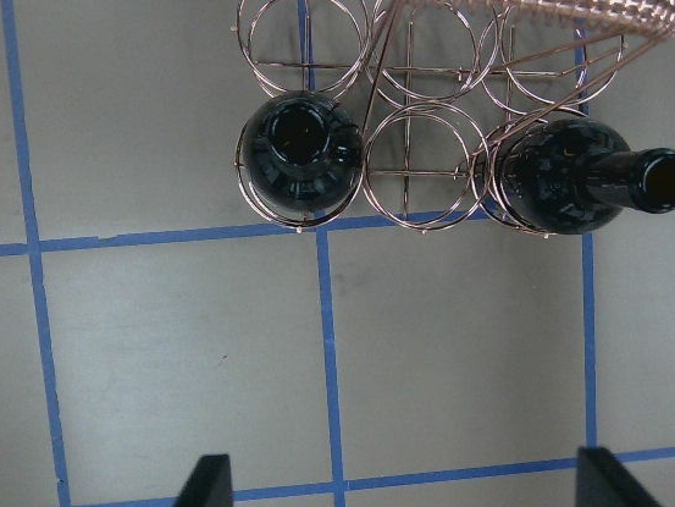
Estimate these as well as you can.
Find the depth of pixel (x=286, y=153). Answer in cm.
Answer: 23.6 centimeters.
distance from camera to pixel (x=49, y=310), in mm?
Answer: 496 millimeters.
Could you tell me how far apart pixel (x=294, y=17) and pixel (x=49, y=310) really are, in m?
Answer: 0.326 meters.
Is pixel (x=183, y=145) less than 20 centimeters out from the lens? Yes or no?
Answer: No.
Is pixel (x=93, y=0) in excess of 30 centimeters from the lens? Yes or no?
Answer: Yes.
